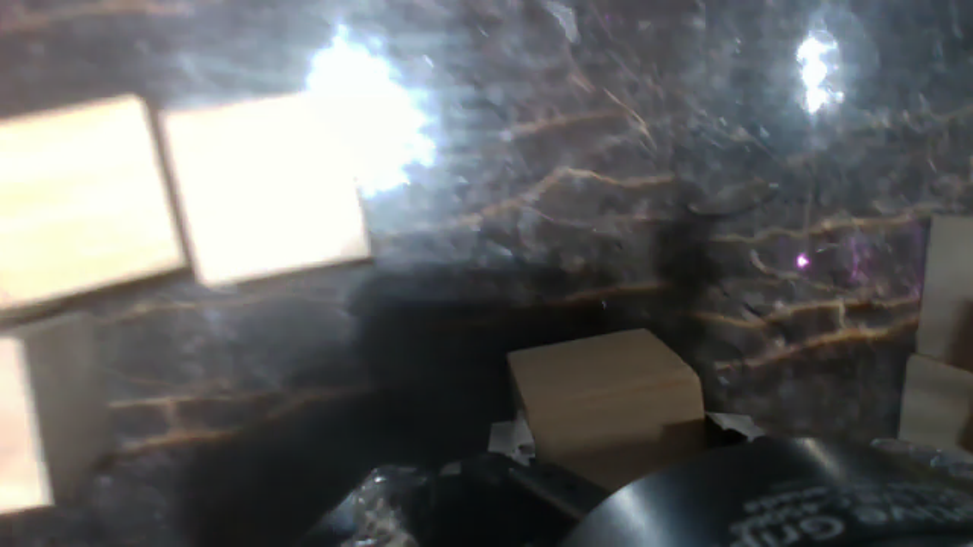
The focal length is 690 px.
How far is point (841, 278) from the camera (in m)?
0.280
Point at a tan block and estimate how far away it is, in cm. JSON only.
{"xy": [55, 439], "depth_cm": 19.6}
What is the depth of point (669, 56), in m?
0.258
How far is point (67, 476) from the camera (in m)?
0.201
